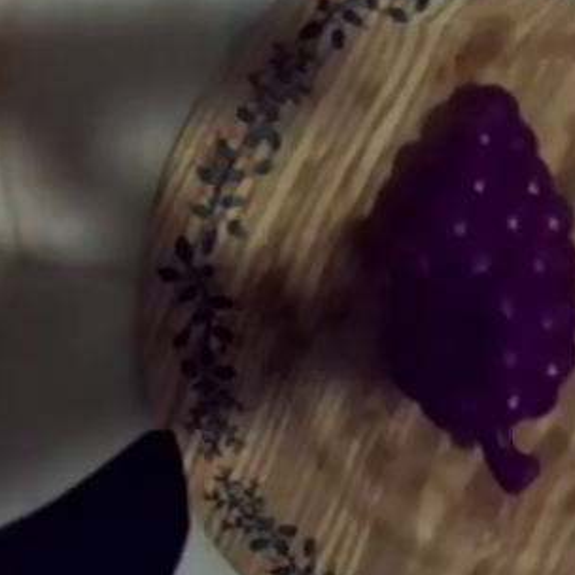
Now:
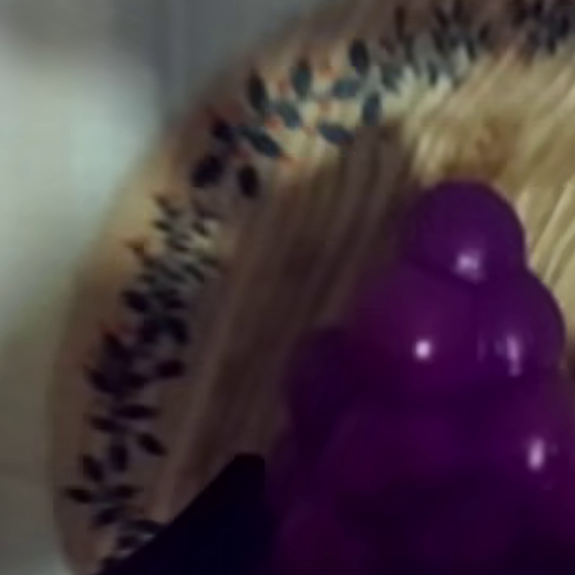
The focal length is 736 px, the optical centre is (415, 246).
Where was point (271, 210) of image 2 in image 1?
[351, 59]
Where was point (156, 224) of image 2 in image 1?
[270, 62]
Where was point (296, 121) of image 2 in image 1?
[373, 5]
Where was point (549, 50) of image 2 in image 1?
out of view
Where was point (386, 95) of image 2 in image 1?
out of view
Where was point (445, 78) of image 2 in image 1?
out of view
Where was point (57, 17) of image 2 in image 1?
out of view
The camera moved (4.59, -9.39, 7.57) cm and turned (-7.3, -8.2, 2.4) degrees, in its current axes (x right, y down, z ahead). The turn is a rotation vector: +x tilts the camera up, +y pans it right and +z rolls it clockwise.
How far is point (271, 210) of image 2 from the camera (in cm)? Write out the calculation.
Same point in image 1: (351, 59)
Lens distortion: small
Corrected for the turn = (351, 59) rotated by (7.3, 8.2, -2.4) degrees = (446, -43)
Shift in y = -43 - 210 = -253 px
Pixels from centre = -43 - 246 = -289 px
Depth = (focal length × move down - pixels from centre × move ahead) / shift = (736 × (-9.39) - (-289) × 7.57) / (-253) = (-6911.04 - (-2187.73)) / (-253) = -4723.31 / (-253) = 18.7 cm
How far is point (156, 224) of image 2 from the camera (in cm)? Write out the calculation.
Same point in image 1: (270, 62)
Lens distortion: too large to triangulate
Estimated depth ≈ 18.1 cm
